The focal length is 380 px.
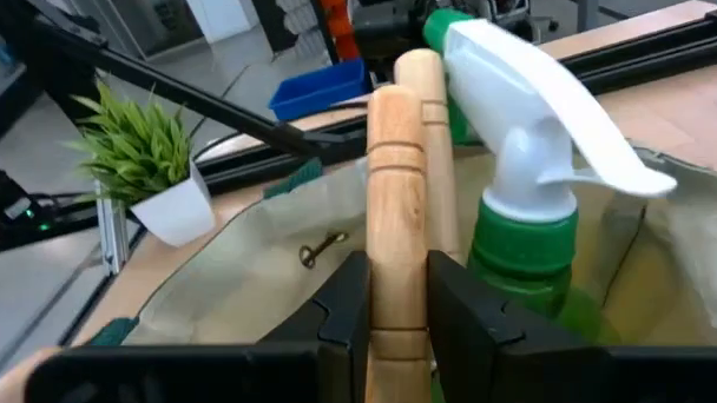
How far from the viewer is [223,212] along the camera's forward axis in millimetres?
444

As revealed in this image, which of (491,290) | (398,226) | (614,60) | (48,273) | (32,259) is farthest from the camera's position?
(32,259)

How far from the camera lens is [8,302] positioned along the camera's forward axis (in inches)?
84.57

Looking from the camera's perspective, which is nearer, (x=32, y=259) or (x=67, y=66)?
(x=67, y=66)

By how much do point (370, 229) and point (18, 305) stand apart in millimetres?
2818

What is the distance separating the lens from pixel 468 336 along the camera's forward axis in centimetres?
6.9

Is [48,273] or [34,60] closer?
[34,60]

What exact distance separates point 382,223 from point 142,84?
39.1 cm

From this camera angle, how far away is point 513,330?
0.062m

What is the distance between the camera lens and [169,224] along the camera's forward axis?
0.388 meters

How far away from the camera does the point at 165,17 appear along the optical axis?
466.1 centimetres

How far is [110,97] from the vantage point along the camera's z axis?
1.167ft

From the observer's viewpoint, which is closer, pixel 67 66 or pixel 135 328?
pixel 135 328

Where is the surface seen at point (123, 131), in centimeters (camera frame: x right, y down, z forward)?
(-21.7, -6.5, 34.6)

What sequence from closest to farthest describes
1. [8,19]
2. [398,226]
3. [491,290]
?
1. [491,290]
2. [398,226]
3. [8,19]

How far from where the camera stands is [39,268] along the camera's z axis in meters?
2.363

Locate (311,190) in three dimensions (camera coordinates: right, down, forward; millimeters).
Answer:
(-19, -5, 156)

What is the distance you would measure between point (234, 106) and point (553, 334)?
1.370 ft

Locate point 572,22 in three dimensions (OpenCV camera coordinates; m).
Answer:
(1.514, -1.265, 2.673)

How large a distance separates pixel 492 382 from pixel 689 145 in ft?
1.154

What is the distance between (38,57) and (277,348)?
48.9cm

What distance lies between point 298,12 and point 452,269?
2.533 meters

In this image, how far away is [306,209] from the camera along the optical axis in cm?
15.4
